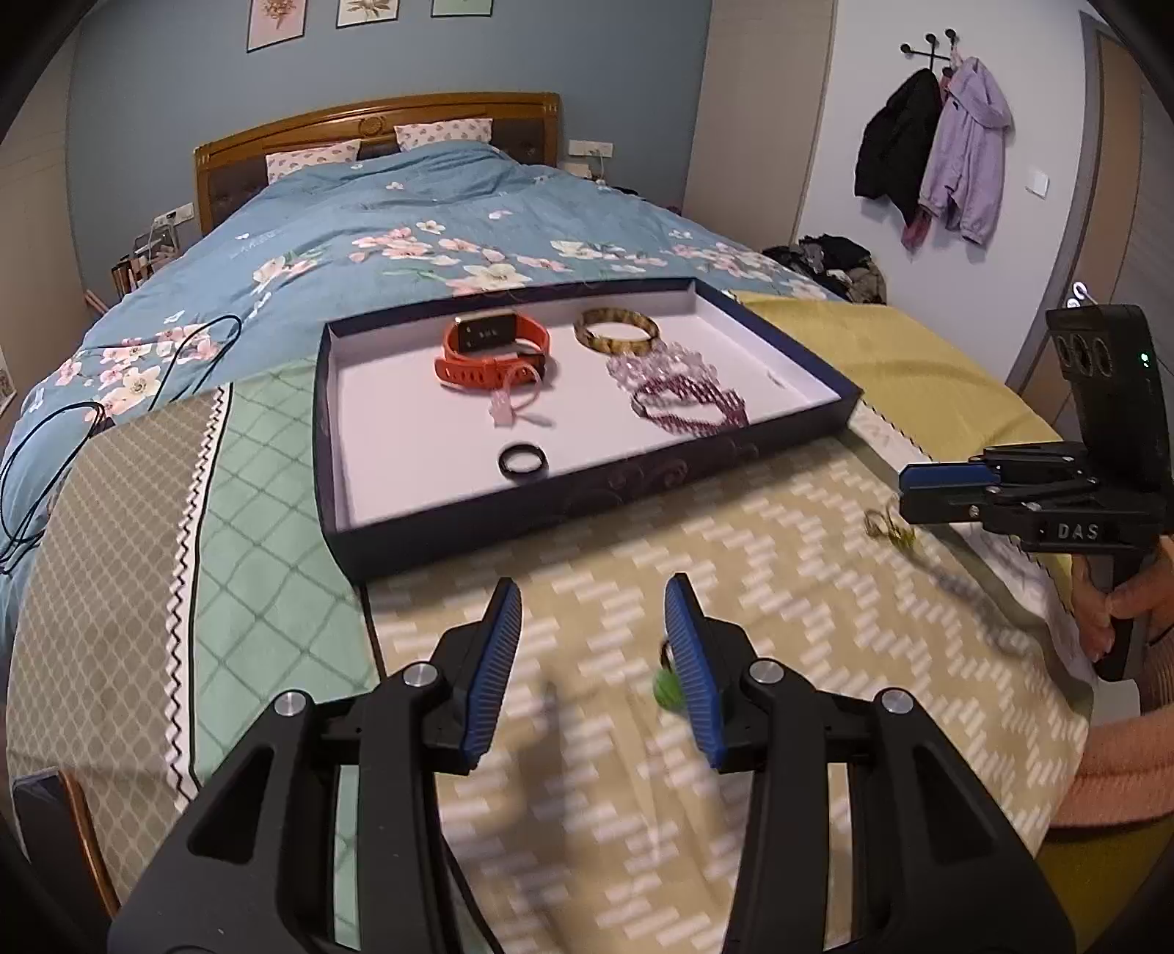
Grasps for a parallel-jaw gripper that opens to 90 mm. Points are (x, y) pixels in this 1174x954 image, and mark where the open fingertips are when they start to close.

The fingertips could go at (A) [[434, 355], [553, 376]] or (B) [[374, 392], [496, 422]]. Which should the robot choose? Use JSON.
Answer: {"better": "A", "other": "slips"}

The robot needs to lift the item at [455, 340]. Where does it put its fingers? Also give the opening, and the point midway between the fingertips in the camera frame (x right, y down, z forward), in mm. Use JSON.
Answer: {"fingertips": [[431, 351], [558, 384]], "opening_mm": 90, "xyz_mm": [-61, -64, 260]}

